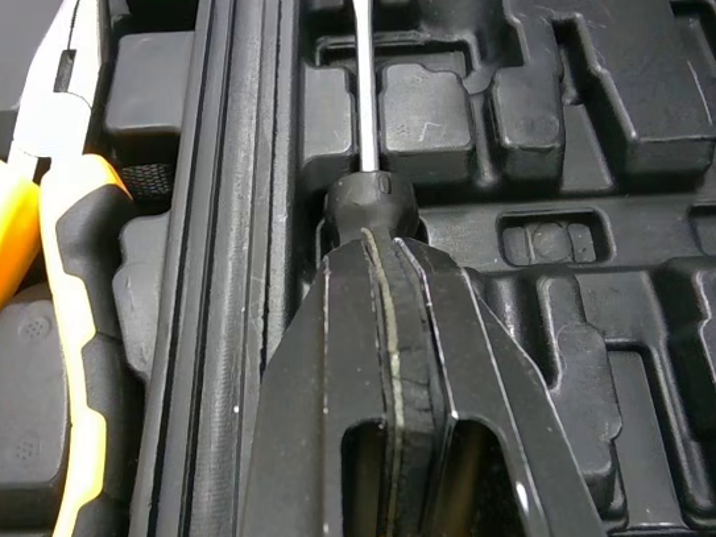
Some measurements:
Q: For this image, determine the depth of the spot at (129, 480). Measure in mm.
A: Looks like 95 millimetres.
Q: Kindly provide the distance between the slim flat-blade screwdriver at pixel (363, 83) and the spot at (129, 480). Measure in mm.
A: Around 102 millimetres, point to point.
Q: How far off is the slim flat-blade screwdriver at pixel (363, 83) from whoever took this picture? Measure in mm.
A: Close to 130 millimetres.
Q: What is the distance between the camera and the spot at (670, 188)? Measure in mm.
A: The depth is 123 millimetres.
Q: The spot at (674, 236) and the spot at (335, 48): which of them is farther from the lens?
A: the spot at (335, 48)
